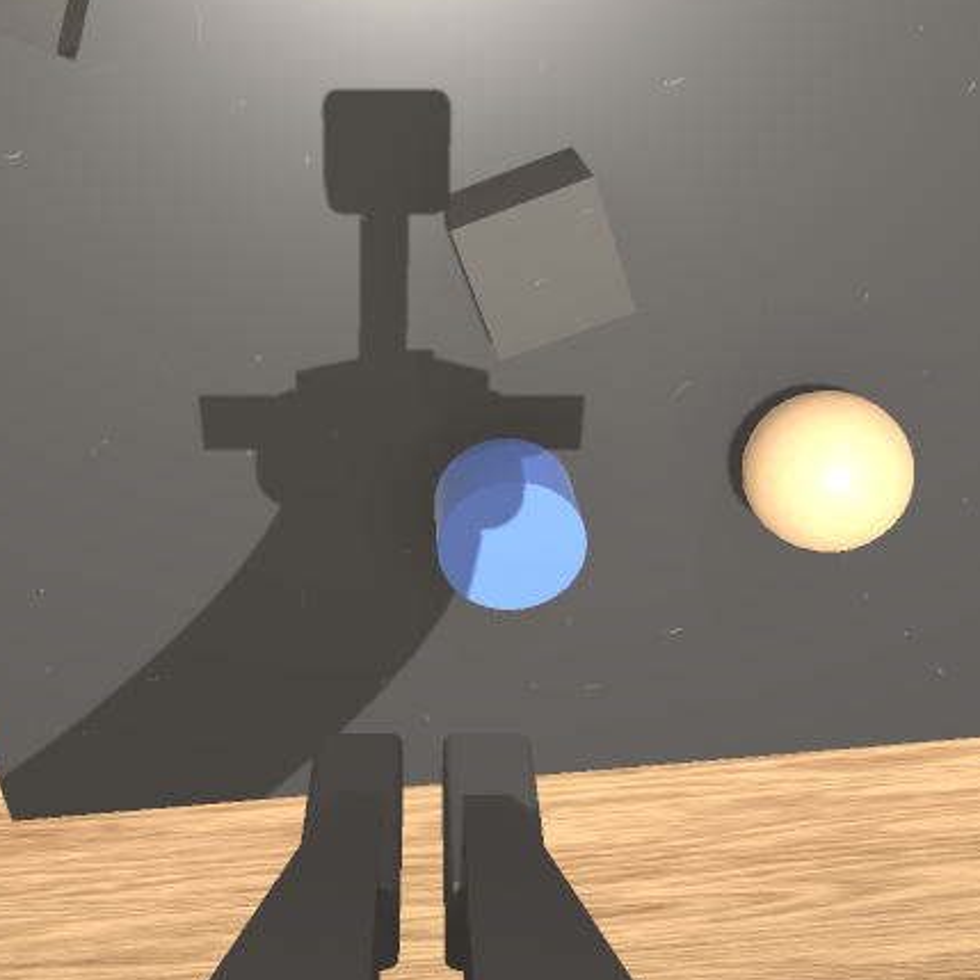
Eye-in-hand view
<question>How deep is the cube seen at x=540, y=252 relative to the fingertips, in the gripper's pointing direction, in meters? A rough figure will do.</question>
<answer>0.29 meters</answer>
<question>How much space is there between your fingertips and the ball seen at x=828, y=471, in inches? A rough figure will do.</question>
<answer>13 inches</answer>
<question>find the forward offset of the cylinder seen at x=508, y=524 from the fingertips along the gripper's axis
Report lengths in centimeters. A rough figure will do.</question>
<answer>30 centimeters</answer>
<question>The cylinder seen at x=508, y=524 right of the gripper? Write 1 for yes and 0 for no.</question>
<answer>1</answer>
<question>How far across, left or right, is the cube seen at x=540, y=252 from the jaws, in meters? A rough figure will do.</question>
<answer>right 0.04 meters</answer>
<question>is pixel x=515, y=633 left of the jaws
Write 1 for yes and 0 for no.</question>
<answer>0</answer>
